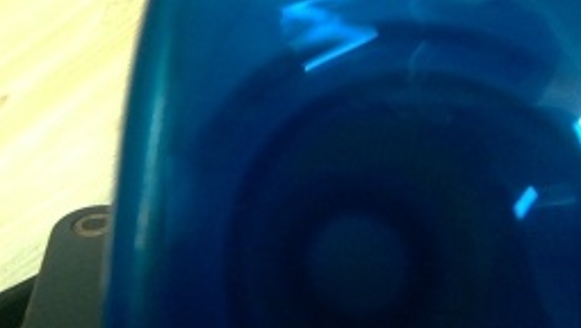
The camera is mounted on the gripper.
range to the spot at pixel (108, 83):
25 centimeters
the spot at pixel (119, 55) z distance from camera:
26 centimeters
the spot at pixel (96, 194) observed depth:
24 centimeters
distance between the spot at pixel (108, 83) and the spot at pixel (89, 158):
4 centimeters
